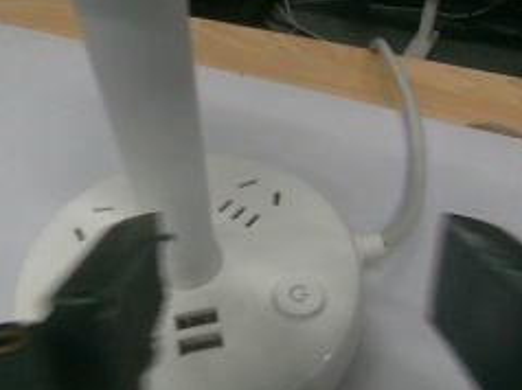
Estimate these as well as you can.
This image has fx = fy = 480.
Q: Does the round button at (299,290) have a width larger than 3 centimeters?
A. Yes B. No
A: B.
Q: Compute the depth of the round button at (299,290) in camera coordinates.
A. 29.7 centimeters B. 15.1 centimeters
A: B.
